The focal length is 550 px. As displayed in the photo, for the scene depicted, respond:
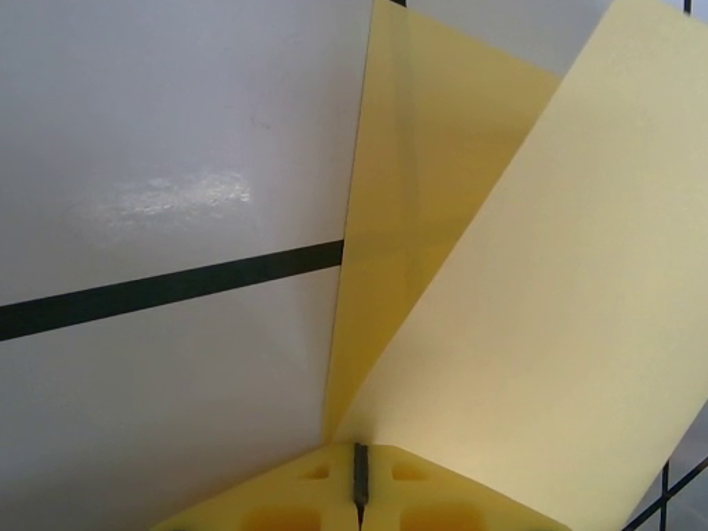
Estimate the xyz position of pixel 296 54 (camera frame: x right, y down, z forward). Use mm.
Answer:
(-8, -30, 79)

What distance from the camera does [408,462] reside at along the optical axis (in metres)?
0.083

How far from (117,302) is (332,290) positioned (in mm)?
33

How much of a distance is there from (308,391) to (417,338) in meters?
0.023

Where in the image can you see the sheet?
(605,284)

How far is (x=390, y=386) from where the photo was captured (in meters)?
0.097

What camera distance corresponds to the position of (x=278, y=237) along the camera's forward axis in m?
0.081

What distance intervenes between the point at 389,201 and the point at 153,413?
49 mm

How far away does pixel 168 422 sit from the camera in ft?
0.246

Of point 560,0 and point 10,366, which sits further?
point 560,0

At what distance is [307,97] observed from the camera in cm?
8.1

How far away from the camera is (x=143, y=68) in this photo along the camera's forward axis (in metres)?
0.068

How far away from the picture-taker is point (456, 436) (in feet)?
0.358

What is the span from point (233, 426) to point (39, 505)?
26 mm

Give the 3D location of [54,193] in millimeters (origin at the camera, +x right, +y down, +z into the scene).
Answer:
(-35, -8, 63)

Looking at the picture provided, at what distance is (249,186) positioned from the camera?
0.078m

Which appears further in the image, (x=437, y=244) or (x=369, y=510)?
(x=437, y=244)
